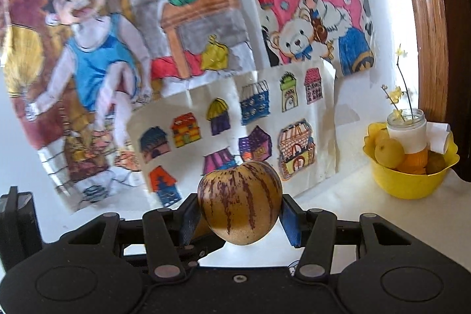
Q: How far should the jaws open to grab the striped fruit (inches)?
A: about 1.7 in
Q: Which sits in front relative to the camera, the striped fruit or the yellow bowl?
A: the striped fruit
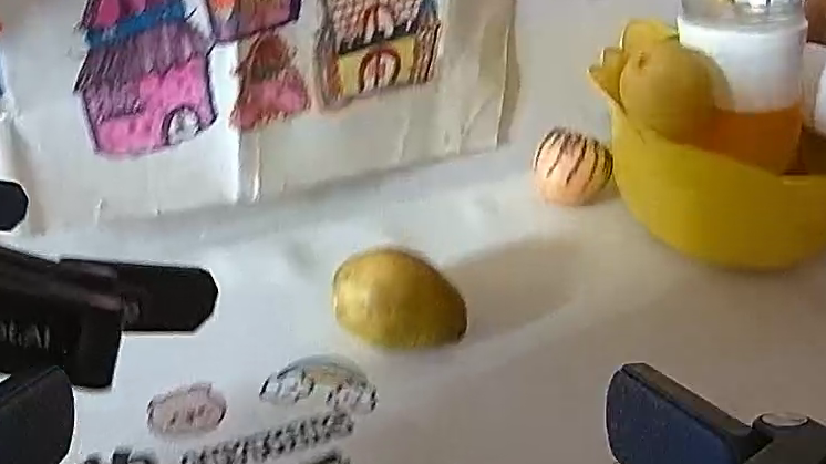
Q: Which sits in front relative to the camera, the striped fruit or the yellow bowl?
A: the yellow bowl
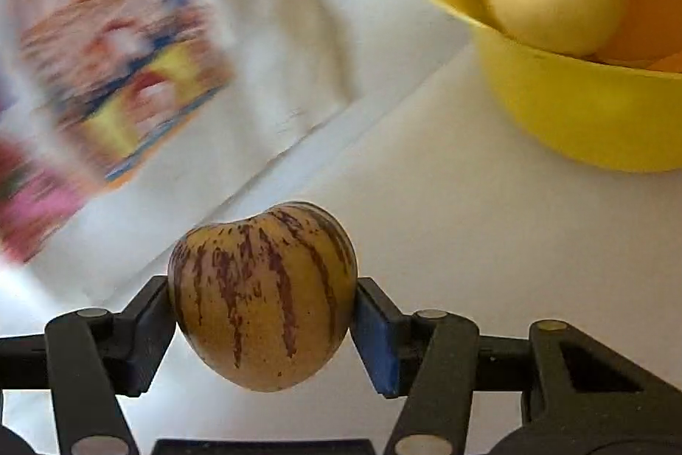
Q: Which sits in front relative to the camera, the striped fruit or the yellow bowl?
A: the striped fruit
